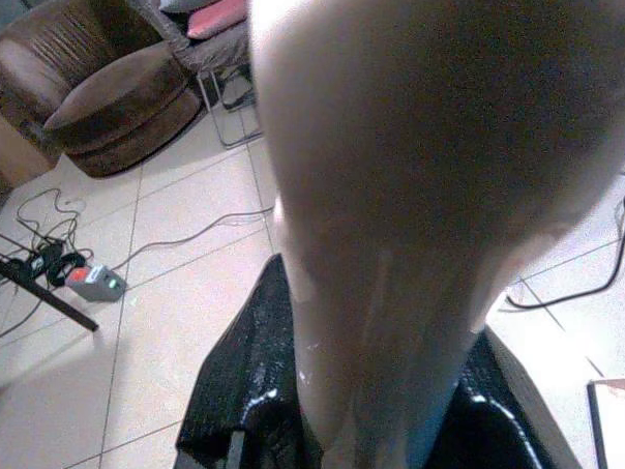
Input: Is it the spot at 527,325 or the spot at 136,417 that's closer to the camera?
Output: spot at 527,325
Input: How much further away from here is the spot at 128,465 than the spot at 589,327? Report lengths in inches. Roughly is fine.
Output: 6
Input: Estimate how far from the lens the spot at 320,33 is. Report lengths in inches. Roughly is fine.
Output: 2
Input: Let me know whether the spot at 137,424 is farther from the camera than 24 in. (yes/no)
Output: yes
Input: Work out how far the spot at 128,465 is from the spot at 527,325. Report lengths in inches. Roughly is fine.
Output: 36
